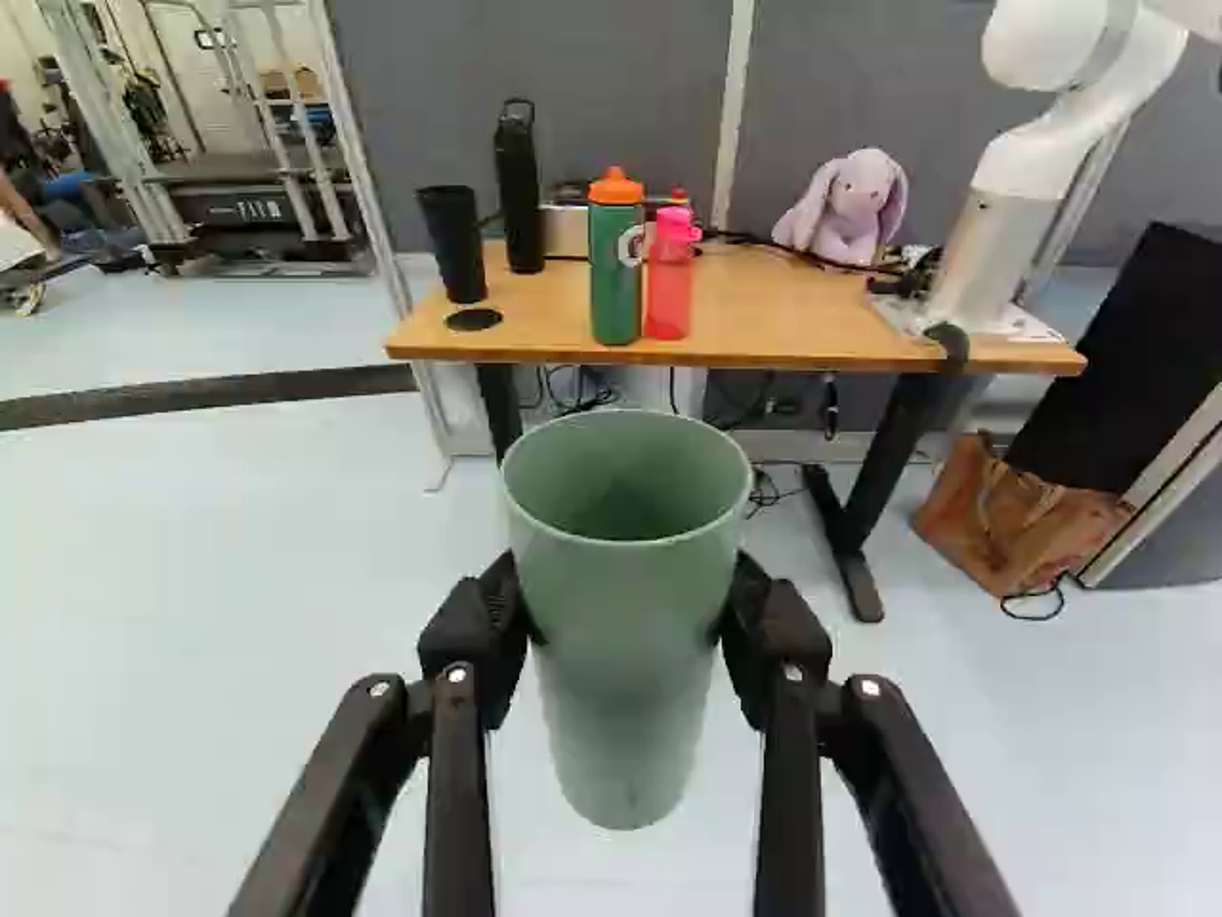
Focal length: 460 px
Q: With only the camera's flash lighting them and equally reflective surfaces, which should I tell someone will look brighter, the green bottle at (617, 199) or the green cup at (625, 501)?
A: the green cup
Q: If this picture were rotated 90 degrees counterclockwise, which of the green cup at (625, 501) or the black cup at (447, 205) would be further left?
A: the black cup
